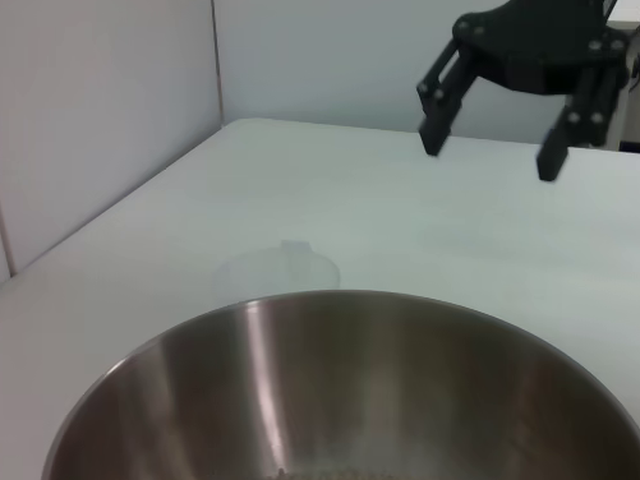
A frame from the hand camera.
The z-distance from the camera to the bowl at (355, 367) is 0.395m.
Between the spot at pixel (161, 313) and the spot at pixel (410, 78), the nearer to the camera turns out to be the spot at pixel (161, 313).
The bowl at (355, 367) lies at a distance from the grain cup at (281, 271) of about 0.198m.
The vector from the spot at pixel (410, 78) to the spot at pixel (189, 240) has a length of 0.356m.
